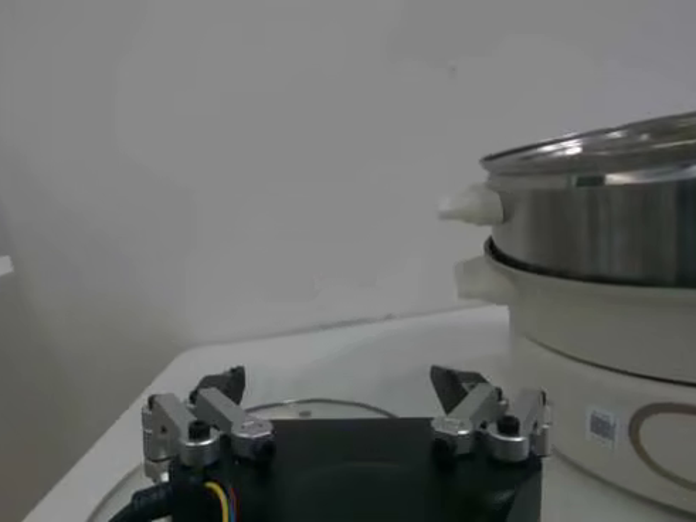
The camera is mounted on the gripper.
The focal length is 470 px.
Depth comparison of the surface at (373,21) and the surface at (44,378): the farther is the surface at (44,378).
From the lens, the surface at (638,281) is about 10.1 in away.
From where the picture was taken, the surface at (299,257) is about 26.5 in away.
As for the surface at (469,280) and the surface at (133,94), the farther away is the surface at (133,94).
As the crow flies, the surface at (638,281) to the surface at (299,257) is 18.6 in.
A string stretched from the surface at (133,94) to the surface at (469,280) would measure 21.0 in.
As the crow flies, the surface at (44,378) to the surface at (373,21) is 29.6 in.
